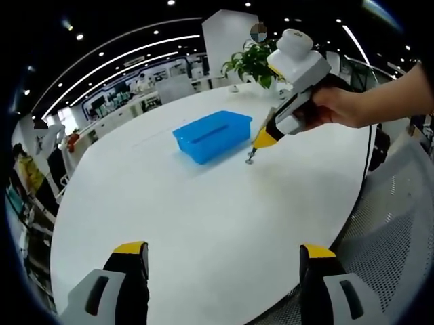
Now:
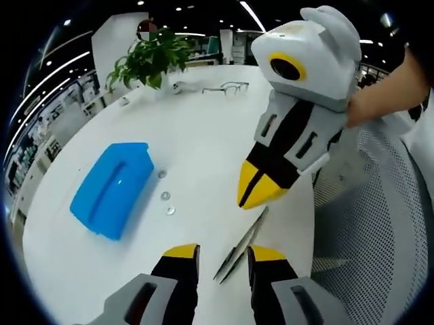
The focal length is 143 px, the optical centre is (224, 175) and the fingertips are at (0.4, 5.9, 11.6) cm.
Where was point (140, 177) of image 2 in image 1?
[238, 136]
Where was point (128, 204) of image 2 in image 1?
[222, 148]
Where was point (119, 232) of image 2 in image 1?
[204, 161]
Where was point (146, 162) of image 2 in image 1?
[245, 130]
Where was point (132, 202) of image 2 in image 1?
[224, 149]
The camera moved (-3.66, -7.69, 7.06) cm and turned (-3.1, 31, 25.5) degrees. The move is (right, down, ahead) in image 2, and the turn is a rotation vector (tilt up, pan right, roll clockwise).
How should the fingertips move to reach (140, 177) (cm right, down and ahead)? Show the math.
Same point in image 1: (238, 136)
Lens distortion: noticeable, but triangulation still works here
Corrected for the turn = (238, 136) rotated by (3.1, -31, -25.5) degrees = (134, 138)
Disparity in y = 138 - 177 = -39 px
Pixels from centre = 138 - 175 = -37 px
Depth = (focal length × move down - pixels from centre × move ahead) / disparity = (143 × (-7.69) - (-37) × 7.06) / (-39) = (-1099.67 - (-261.22)) / (-39) = -838.45 / (-39) = 21.5 cm
Right of the camera ≈ -14.5 cm
Down from the camera ≈ 0.3 cm
Offset = (right, down, depth) - fingertips = (-14.5, 0.3, 21.5) - (0.4, 5.9, 11.6) = (-14.9, -5.6, 9.9) cm
Is that point where the fingertips would close? no
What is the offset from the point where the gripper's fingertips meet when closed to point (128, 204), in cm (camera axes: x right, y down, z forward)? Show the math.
Same point in image 1: (222, 148)
Lens distortion: too large to triangulate
Estimated depth ≈ 18.4 cm
Right of the camera ≈ -15.0 cm
Down from the camera ≈ 4.5 cm
Offset = (right, down, depth) - fingertips = (-15.0, 4.5, 18.4) - (0.4, 5.9, 11.6) = (-15.4, -1.4, 6.8) cm
Is that point where the fingertips would close? no
